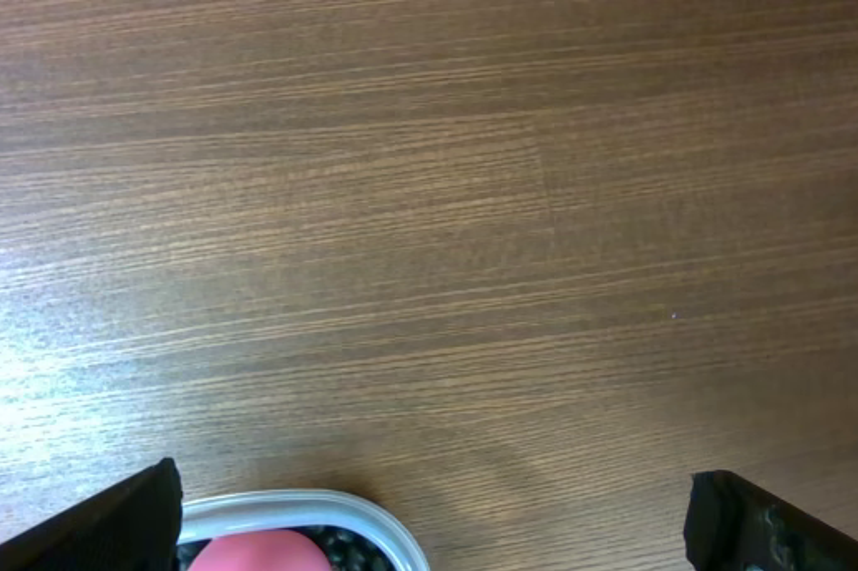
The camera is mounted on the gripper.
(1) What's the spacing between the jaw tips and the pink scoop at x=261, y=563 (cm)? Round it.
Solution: Measured from the fingertips, the pink scoop at x=261, y=563 is 14cm away.
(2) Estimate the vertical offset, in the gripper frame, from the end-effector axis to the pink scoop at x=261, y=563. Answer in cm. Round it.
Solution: The TCP, moving up or down in the gripper's own frame to center on the pink scoop at x=261, y=563, needs to go 10cm down.
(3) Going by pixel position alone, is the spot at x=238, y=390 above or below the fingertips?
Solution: In the shot, the spot at x=238, y=390 is above the fingertips.
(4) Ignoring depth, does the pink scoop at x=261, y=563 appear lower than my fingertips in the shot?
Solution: Yes.
